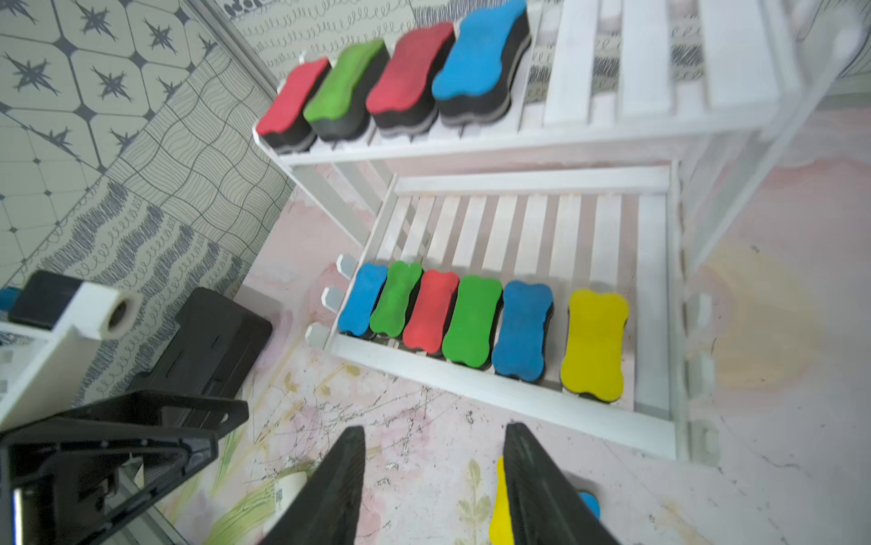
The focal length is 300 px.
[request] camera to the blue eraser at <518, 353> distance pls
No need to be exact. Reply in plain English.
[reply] Relative to the camera, the blue eraser at <518, 353> sits at a depth of 23 centimetres.
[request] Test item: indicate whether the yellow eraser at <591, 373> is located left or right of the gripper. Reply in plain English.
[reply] Aligning the TCP with the yellow eraser at <591, 373> requires a shift to the right.
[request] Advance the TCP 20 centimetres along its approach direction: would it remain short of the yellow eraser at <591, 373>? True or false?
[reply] false
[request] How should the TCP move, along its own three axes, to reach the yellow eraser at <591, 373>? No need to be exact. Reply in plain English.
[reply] The TCP reaches the yellow eraser at <591, 373> after a tool-frame translation of 11 centimetres to the right, 6 centimetres down and 9 centimetres forward.
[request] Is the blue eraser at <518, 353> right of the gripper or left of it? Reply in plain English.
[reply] To bring the tool in line with the blue eraser at <518, 353>, nudge it right.
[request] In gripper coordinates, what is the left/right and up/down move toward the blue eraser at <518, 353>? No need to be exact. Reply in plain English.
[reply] In the end effector's frame, pointing the fingers straight at the blue eraser at <518, 353> calls for a shift of 6 centimetres to the right and 7 centimetres down.
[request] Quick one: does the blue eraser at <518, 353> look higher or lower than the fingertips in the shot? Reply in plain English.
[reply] The blue eraser at <518, 353> is higher in the shot.
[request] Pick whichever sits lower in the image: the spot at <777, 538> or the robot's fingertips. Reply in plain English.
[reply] The spot at <777, 538> is lower in the image.
